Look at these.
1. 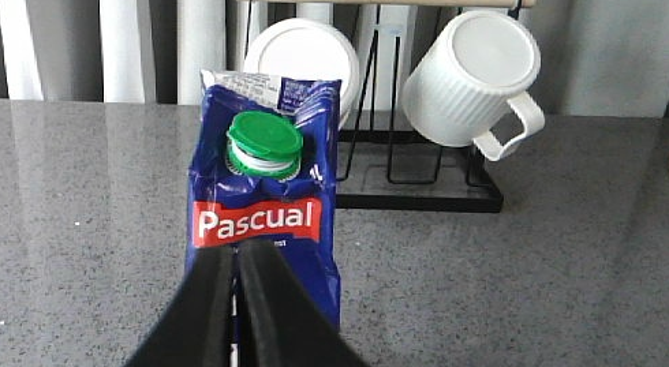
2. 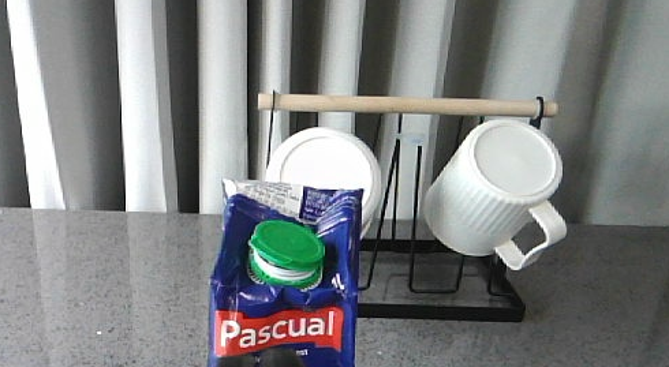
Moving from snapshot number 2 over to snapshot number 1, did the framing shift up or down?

down

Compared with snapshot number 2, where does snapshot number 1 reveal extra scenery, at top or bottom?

bottom

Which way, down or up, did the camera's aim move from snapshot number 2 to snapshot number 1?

down

